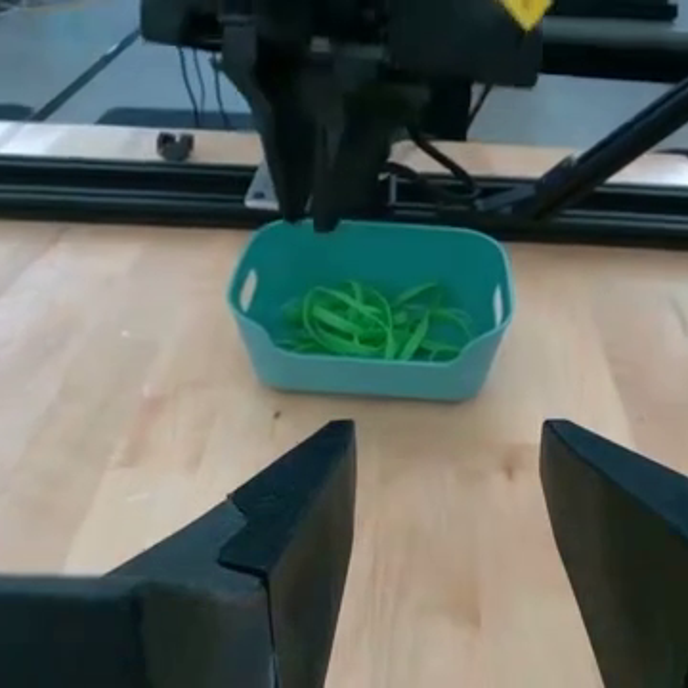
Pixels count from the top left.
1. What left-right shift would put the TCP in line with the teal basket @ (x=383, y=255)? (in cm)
1.9 cm to the left
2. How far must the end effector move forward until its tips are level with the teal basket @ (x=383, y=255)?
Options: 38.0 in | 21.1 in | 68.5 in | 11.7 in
11.7 in
